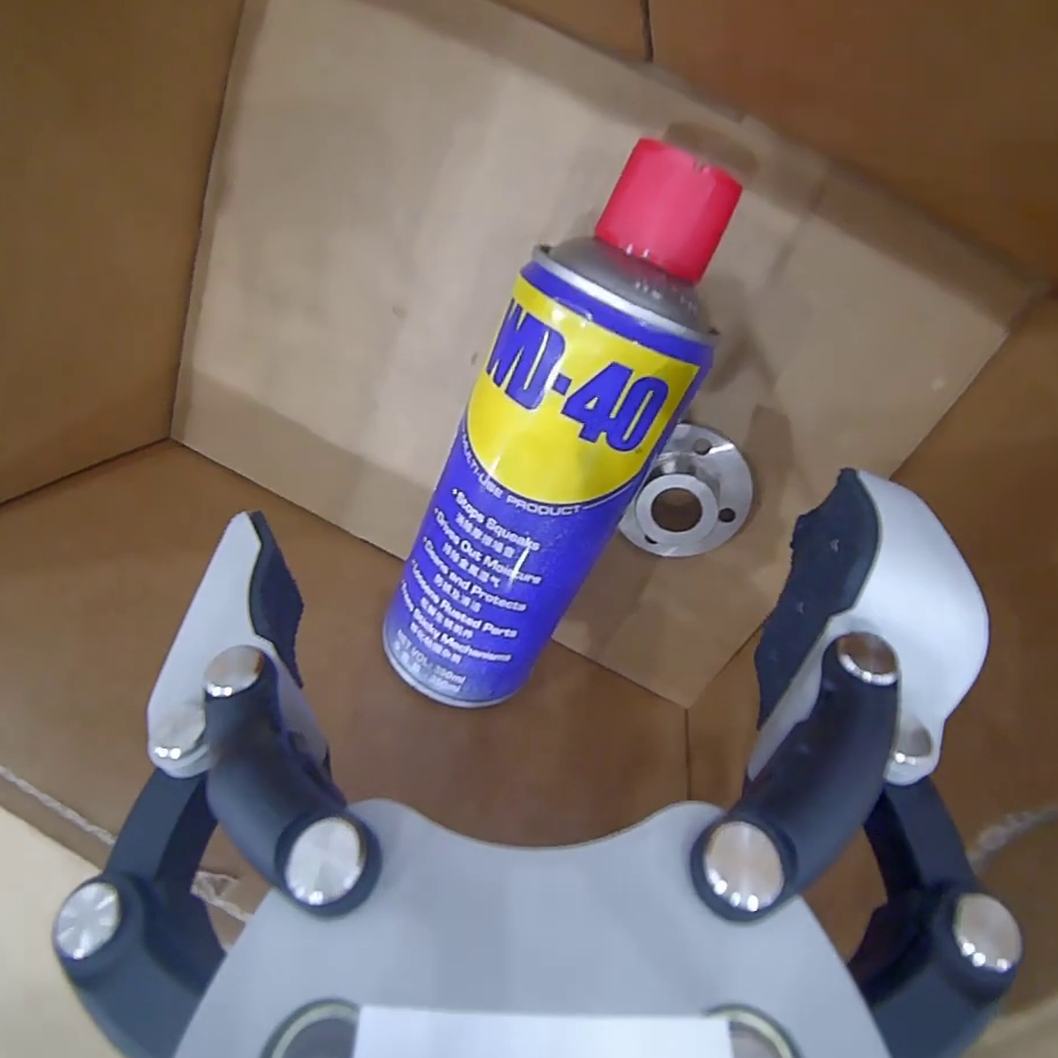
> Please work out how wide the can is. Tell me briefly.
Around 59 mm across.
> what length is the can
Tell me briefly.
Probably 195 mm.
> How far from the can at [554, 451] is the small metal flange at [692, 498]? Tell me briefly.
roughly 72 mm
> Work out which of the can and the small metal flange is closer to the camera. Tell me briefly.
The can is in front.
